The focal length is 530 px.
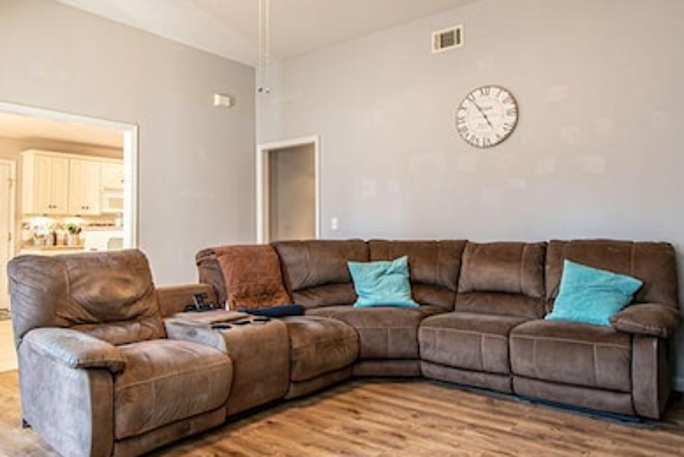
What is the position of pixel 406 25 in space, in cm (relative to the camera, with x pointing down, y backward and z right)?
(-193, -502, 60)

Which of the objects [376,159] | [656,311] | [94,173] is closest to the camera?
[656,311]

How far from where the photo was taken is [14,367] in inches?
165

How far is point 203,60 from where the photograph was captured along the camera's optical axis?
547cm

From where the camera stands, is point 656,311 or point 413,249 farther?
point 413,249

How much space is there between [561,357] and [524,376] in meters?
0.28

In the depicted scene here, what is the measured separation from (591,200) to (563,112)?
0.71m

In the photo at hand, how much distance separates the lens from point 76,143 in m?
7.63

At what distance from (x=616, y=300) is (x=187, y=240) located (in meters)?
3.77

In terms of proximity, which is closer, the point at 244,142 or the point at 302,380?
the point at 302,380

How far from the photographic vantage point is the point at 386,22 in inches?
196

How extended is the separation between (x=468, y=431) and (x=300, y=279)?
74.6 inches

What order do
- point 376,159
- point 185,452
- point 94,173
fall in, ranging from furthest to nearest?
point 94,173, point 376,159, point 185,452

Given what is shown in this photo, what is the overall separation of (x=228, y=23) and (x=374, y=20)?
4.68ft

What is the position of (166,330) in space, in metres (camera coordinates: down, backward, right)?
(0.63, -3.23, -1.09)

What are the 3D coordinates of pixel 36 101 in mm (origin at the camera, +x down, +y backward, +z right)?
(-1025, -4081, -2472)

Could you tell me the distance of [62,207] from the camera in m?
7.38

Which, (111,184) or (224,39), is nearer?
(224,39)

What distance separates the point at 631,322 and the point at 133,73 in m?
4.42

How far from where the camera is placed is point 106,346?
238 cm

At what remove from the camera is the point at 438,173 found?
4.84 meters

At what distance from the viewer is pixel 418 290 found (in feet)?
14.6

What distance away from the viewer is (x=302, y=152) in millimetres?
7029
